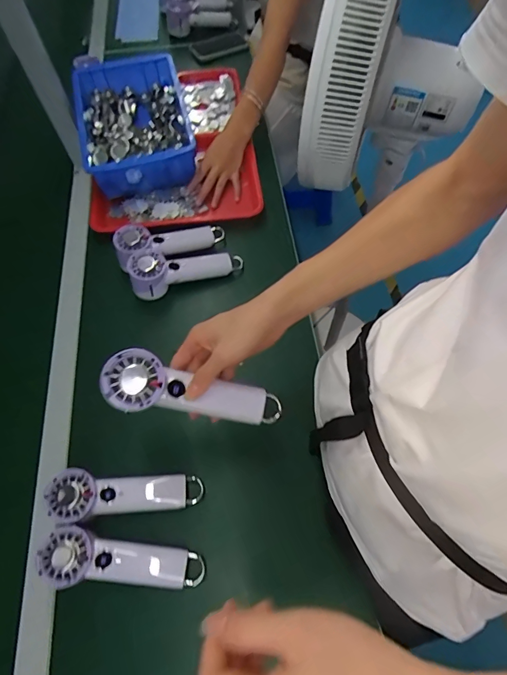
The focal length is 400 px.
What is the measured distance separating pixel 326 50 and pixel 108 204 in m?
0.494

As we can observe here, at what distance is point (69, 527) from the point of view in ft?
1.589

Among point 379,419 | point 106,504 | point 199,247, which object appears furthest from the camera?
point 199,247

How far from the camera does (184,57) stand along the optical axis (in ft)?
3.588

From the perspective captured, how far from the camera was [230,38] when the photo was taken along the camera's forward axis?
1120 millimetres

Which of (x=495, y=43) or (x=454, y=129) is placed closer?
(x=495, y=43)

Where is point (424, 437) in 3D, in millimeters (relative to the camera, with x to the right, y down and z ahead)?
(121, 71, 280)

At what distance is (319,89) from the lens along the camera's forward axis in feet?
1.587

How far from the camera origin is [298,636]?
0.228 metres

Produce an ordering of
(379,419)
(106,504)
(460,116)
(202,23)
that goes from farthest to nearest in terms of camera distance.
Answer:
(202,23) → (460,116) → (106,504) → (379,419)

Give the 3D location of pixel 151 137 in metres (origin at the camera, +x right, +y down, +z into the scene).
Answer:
(-0.204, -0.401, 0.792)

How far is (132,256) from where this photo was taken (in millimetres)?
664

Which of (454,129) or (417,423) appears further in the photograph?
(454,129)

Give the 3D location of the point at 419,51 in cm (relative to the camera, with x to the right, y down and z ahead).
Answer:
(30.8, -53.2, 73.4)

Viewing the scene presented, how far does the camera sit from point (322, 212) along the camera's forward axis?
177.1 cm

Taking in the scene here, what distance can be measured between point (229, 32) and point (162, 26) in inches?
7.33

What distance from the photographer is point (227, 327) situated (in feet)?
1.366

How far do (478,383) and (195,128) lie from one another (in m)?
0.863

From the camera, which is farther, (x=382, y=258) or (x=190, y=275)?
(x=190, y=275)

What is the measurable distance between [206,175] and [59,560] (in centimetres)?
68.5

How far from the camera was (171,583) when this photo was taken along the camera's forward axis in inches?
18.98

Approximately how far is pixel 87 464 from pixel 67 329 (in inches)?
19.80

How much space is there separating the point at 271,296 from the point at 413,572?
287 millimetres
